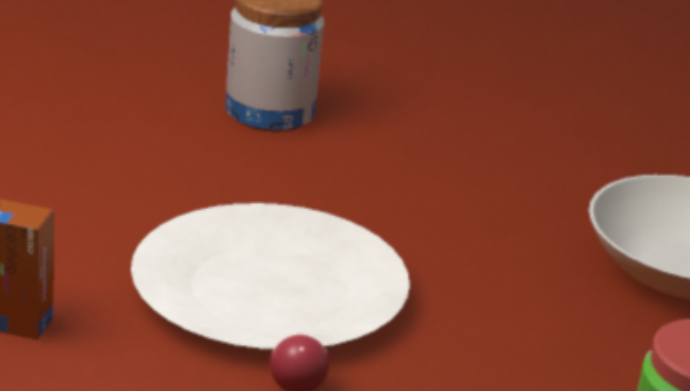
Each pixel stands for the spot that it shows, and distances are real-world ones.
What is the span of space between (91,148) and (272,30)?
17.9 centimetres

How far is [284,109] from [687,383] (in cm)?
55.5

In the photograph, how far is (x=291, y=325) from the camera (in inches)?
45.56

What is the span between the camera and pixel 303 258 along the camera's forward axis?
123.9 cm

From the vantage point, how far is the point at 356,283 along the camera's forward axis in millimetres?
1210

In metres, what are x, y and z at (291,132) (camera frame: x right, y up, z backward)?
(-0.046, 0.055, -1.434)

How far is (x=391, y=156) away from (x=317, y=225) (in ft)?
0.55

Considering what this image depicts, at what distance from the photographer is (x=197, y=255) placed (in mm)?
1223

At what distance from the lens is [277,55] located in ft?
4.56

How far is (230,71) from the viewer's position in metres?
1.42

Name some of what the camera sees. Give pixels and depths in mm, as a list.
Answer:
- ball (300, 363): 1068 mm
- plate (270, 274): 1215 mm

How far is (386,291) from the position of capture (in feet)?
3.90

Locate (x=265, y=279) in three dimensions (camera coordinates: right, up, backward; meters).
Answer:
(-0.059, -0.062, -1.208)

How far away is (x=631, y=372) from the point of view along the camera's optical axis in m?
1.15
